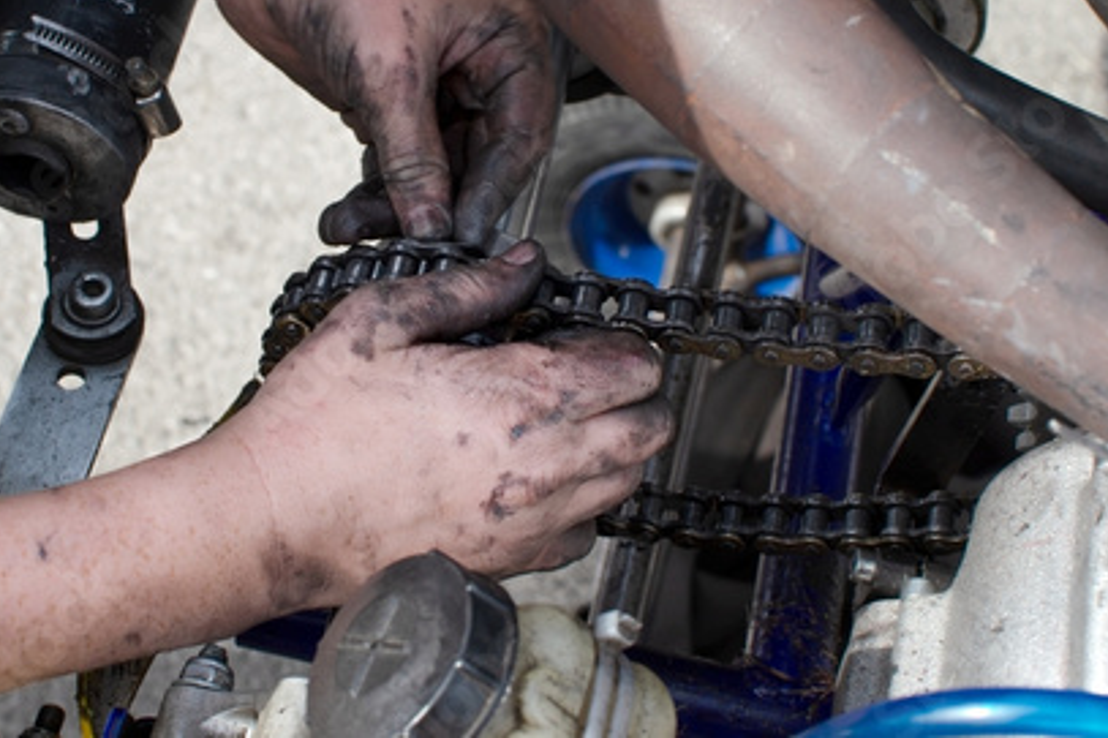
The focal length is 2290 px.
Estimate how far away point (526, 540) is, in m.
0.678
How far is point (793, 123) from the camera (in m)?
0.609
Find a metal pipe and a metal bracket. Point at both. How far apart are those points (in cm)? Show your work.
Metal pipe: pixel (681, 404), depth ≈ 87.4 cm
Metal bracket: pixel (69, 366), depth ≈ 79.3 cm
Gap in the image plane ≈ 22.1 cm
Depth gap = 87.4 − 79.3 = 8.1 cm
Distance = √(gap in the image plane² + depth gap²) = √(22.1² + 8.1²) = 23.5 cm
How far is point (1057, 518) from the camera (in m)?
0.616
